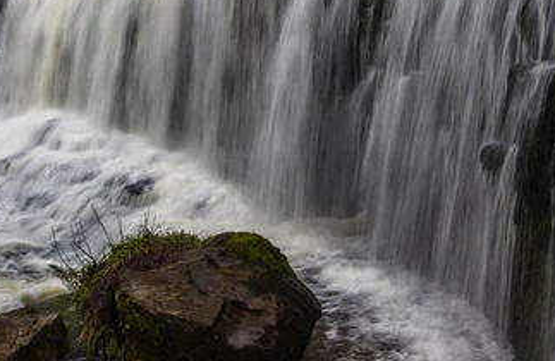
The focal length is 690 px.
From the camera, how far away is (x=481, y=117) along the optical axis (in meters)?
6.48

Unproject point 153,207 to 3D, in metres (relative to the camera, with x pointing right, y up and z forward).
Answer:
(-1.71, -0.36, 9.54)

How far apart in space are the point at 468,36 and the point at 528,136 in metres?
1.85

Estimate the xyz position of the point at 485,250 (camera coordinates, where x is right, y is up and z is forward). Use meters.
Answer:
(1.84, -0.61, 6.10)

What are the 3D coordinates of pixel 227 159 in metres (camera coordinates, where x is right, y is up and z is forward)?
(-0.75, 0.33, 10.32)

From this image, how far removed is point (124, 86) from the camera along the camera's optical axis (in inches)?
494

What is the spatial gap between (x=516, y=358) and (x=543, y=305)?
47cm

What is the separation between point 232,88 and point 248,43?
2.37ft

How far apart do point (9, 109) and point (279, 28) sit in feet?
23.8

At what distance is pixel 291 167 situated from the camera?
361 inches

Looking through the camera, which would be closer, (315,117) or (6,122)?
(315,117)

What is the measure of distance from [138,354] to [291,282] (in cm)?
113

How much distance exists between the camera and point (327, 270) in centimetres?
723

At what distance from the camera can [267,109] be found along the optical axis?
31.7 feet

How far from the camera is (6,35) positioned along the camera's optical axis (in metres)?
15.0

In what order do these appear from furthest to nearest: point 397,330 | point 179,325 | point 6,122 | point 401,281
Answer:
point 6,122
point 401,281
point 397,330
point 179,325

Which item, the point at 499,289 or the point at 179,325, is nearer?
the point at 179,325

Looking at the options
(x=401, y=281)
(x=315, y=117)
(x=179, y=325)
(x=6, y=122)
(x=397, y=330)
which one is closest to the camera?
(x=179, y=325)

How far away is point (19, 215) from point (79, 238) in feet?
5.10

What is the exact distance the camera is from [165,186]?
9981 millimetres

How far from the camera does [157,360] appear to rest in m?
4.18

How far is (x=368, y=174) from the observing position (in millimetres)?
8143

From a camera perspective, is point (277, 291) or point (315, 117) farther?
point (315, 117)
